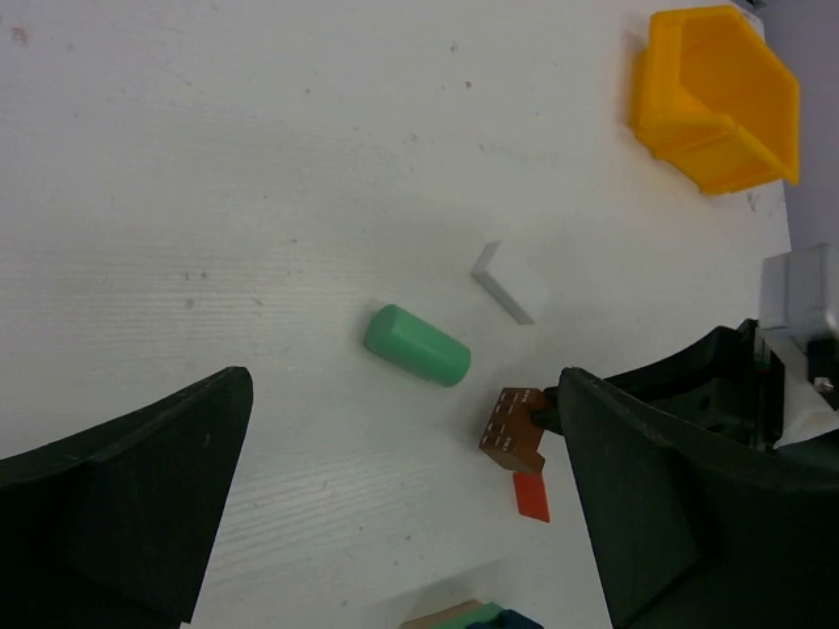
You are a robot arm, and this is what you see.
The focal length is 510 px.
Operator: How far should you strafe to line up with the cylinder located at x=417, y=343?
Robot: 3 mm to the right
